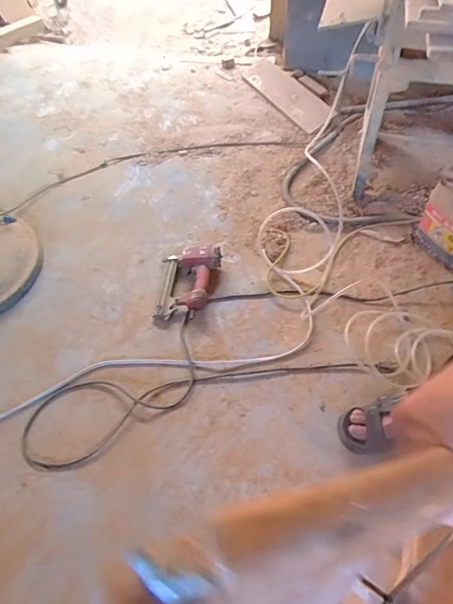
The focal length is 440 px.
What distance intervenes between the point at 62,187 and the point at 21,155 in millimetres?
203

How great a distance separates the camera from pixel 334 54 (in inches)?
65.92

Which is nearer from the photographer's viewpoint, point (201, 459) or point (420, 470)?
point (420, 470)

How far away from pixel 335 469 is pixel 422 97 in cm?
145.6

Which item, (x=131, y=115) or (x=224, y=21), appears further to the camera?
(x=224, y=21)

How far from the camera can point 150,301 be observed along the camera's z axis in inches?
47.02

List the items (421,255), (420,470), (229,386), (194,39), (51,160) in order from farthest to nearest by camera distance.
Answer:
(194,39) → (51,160) → (421,255) → (229,386) → (420,470)

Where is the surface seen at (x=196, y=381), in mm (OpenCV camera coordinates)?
(-73, 191, 1049)

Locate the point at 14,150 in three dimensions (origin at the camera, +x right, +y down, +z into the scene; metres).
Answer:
(-0.724, -0.517, 1.489)

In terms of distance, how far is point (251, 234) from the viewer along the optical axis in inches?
52.85

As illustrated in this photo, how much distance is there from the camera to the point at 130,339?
3.686 feet

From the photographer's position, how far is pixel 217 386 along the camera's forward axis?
3.418ft

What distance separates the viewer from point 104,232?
1.35 meters

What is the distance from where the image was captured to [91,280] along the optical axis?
1.23m

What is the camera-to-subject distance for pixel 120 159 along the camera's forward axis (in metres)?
1.53

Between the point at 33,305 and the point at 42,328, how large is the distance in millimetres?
80

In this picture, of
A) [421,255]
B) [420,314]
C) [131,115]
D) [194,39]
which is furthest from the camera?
[194,39]

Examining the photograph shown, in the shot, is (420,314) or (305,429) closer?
(305,429)

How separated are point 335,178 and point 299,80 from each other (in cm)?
56.9

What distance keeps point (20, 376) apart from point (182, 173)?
2.751 ft

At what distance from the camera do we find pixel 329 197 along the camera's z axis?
1.42 m

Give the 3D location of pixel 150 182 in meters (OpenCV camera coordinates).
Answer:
(-0.258, -0.402, 1.473)

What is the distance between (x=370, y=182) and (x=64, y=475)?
1.25m
